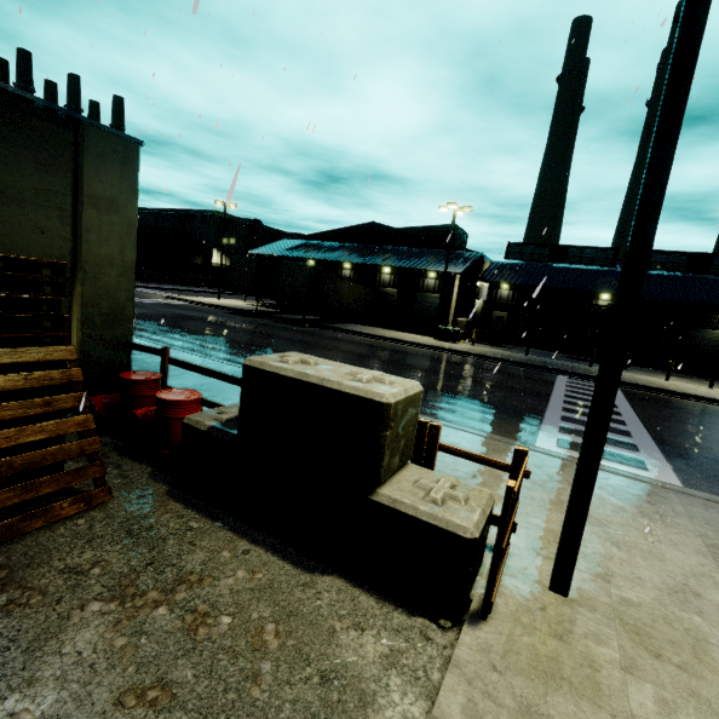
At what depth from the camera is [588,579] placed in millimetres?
4267

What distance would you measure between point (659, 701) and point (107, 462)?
6657mm

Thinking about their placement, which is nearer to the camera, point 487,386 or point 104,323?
point 104,323

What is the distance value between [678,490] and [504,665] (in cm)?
598

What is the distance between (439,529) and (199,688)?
2171 millimetres

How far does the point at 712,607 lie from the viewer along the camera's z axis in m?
4.07

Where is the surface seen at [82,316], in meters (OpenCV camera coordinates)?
(-4.81, -0.76, 6.83)

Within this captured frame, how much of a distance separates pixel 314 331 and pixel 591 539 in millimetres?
23066

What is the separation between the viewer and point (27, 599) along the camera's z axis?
132 inches

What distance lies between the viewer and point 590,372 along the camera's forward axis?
22.3 m

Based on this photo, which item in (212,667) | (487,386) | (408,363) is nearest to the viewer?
(212,667)

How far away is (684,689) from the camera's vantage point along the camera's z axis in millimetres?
3091

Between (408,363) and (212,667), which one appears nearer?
(212,667)

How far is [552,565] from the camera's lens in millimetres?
4417

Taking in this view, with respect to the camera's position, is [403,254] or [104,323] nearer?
[104,323]

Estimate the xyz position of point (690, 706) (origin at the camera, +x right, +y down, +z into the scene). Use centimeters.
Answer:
(254, 265, 296)

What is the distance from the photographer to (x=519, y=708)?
2.79m

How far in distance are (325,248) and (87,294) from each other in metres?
36.6

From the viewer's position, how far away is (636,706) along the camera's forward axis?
2906 millimetres

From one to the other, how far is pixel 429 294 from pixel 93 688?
38.8 meters

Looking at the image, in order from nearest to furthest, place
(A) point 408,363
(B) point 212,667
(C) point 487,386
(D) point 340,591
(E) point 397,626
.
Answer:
1. (B) point 212,667
2. (E) point 397,626
3. (D) point 340,591
4. (C) point 487,386
5. (A) point 408,363

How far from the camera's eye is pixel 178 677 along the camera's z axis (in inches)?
113

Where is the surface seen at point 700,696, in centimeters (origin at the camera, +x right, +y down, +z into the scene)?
(269, 266, 304)
